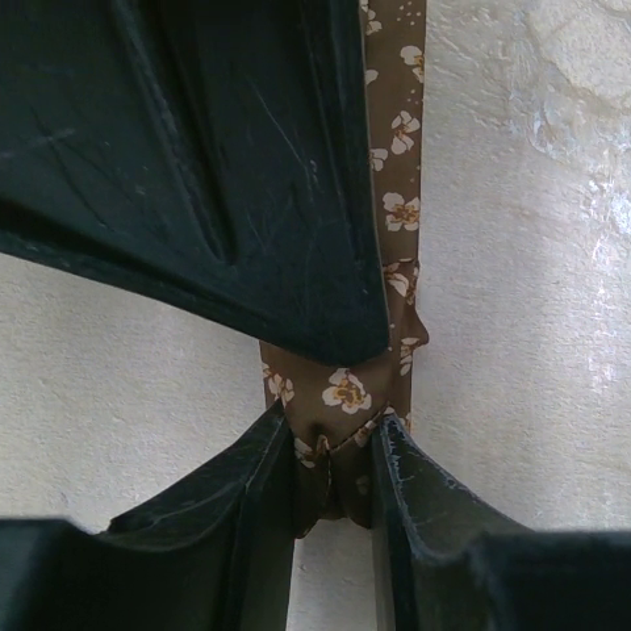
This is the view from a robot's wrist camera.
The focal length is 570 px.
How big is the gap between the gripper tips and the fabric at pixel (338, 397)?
Roughly 3.3 cm.

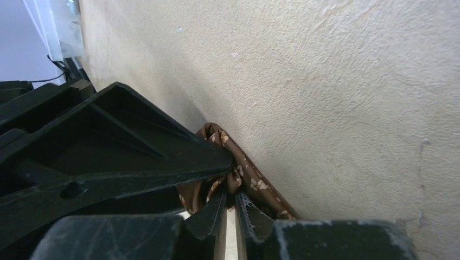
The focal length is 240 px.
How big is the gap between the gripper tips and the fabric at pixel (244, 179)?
Roughly 1.6 cm.

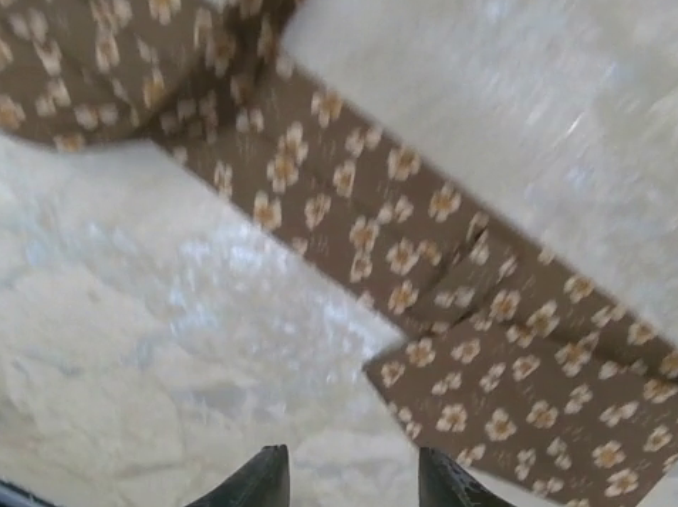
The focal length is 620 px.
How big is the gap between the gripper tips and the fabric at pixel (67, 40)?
Roughly 16.2 cm.

